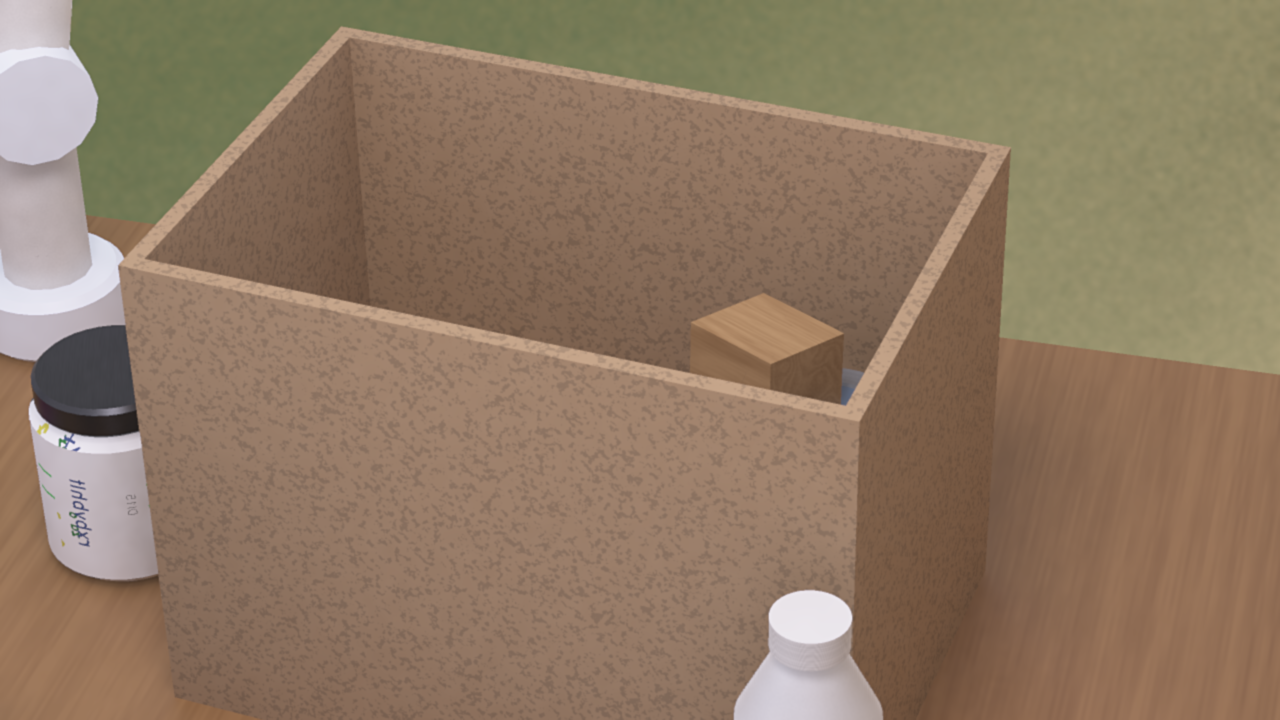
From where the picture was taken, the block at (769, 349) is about 1.3 m away.
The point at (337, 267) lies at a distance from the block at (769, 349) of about 0.2 m.
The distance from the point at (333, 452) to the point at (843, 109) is 1.9 m.
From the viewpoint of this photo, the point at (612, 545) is 1.2 m away.
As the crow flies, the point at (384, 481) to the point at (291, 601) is 0.1 m.
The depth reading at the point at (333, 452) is 1.2 m.
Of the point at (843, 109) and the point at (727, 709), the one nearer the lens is the point at (727, 709).
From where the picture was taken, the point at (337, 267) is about 1.4 m away.
